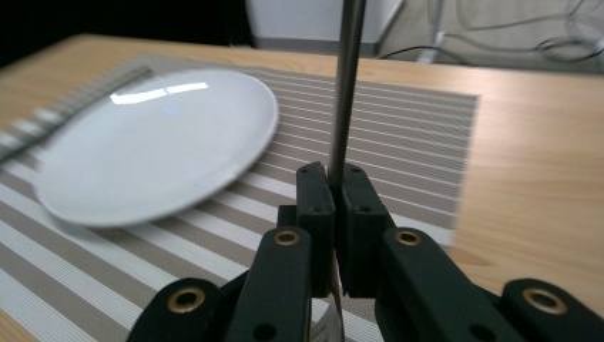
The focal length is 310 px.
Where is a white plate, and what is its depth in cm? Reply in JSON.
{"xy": [157, 143], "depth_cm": 27.6}
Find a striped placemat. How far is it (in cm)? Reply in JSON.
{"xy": [399, 136], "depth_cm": 24.7}
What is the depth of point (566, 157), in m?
0.21
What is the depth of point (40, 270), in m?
0.20
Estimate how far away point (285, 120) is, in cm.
28.2
